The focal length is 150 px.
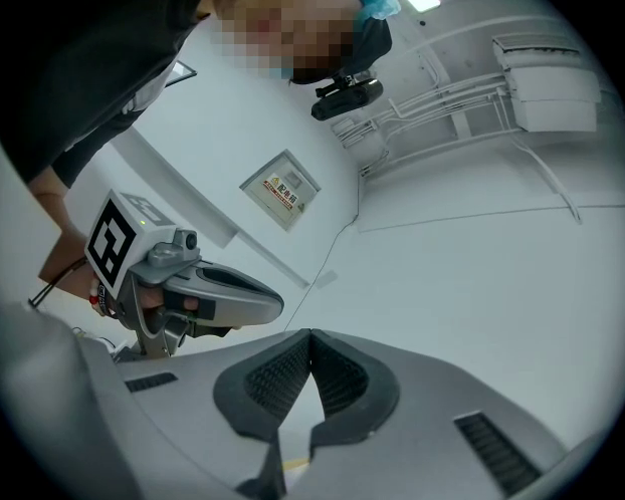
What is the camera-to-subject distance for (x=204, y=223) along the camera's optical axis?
867mm

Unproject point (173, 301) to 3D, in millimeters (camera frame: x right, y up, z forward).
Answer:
(-113, -42, 94)

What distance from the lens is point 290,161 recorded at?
1.209 meters

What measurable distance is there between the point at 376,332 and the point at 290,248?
0.791 m

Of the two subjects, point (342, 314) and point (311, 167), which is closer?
point (342, 314)

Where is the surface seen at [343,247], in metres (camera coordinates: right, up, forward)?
(0.275, 0.023, 1.348)

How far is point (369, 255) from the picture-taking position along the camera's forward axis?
1.149 m

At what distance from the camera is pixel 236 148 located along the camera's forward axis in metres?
0.885

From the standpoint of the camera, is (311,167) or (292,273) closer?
(292,273)

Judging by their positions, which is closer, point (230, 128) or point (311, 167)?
point (230, 128)

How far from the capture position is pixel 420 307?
65.7 cm

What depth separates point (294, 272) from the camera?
3.727 feet

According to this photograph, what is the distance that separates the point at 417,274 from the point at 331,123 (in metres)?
1.837

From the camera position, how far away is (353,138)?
5.010 feet

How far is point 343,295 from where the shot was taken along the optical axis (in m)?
1.056

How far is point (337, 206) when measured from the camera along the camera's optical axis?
1.475 metres

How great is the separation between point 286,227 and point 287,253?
20.2 centimetres

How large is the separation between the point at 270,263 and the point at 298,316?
1.588ft

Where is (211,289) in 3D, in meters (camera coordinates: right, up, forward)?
(-0.082, -0.032, 0.107)

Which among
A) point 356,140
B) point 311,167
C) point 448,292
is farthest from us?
point 356,140

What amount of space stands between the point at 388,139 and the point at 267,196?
1475 millimetres

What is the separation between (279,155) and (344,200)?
78.4cm

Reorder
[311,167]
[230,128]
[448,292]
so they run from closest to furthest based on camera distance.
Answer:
[448,292] < [230,128] < [311,167]
